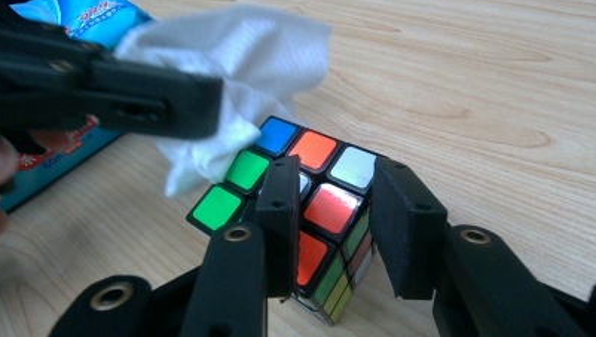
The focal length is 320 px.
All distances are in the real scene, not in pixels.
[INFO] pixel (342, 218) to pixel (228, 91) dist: 70 millimetres
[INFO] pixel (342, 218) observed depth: 91 millimetres
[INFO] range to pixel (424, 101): 197 millimetres
